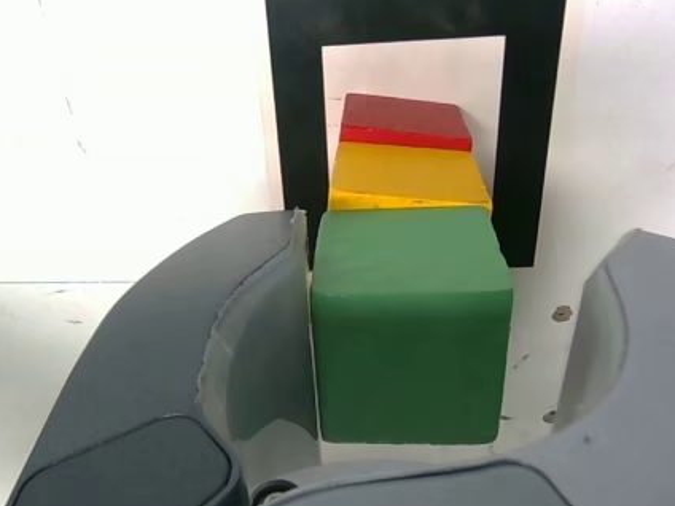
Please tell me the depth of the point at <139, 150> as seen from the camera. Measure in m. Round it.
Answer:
0.24 m
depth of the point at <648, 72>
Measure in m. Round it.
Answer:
0.22 m
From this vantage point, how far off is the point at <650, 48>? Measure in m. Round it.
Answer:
0.21 m
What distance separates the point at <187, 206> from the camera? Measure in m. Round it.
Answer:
0.25 m
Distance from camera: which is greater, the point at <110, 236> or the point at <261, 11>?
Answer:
The point at <110, 236>
